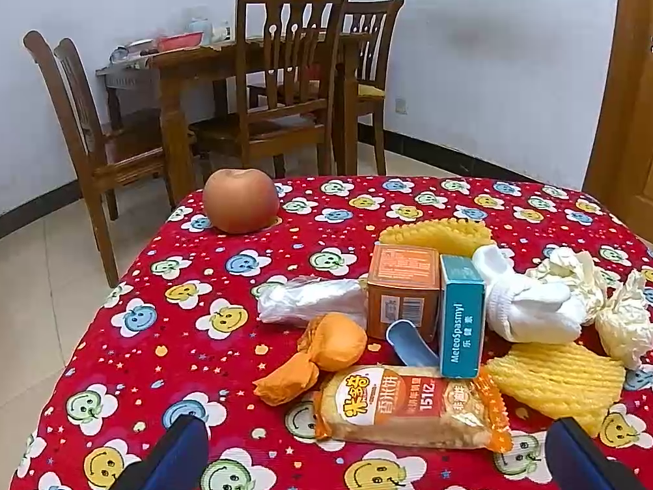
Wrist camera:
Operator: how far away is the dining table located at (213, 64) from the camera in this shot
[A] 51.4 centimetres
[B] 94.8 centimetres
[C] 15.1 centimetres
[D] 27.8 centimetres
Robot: B
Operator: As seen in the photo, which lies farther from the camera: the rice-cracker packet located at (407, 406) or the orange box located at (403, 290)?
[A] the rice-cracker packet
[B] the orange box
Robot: B
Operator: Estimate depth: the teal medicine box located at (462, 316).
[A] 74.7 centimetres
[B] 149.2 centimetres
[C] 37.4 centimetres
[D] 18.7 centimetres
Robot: D
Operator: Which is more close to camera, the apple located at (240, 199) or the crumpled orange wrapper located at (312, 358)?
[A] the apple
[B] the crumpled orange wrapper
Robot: B
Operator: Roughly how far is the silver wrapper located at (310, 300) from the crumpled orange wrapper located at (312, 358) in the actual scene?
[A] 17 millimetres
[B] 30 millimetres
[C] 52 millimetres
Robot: C
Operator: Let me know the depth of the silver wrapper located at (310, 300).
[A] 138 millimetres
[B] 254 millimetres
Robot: B
